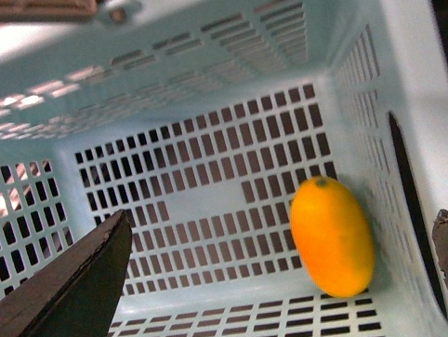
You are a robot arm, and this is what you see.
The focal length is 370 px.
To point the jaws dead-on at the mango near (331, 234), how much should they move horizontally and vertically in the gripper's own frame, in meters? right by 0.064 m, down by 0.151 m
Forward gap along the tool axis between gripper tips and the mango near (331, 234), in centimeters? 14.6 cm
